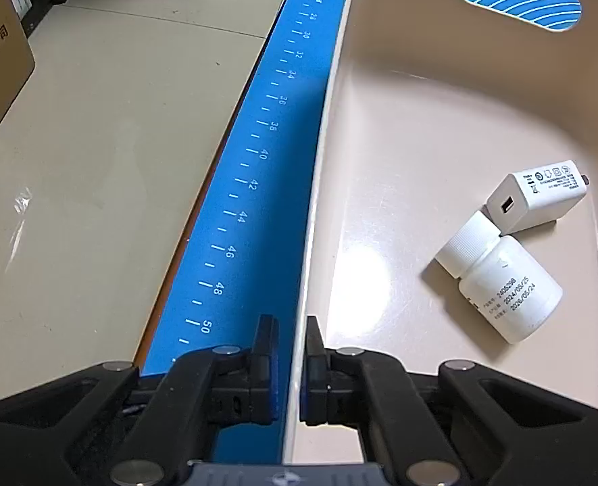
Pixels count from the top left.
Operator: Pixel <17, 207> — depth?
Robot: around 717mm
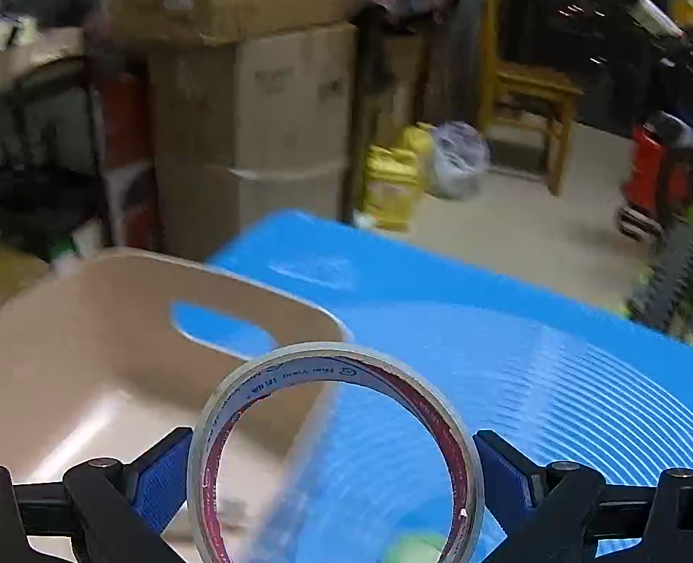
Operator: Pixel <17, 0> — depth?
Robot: around 829mm
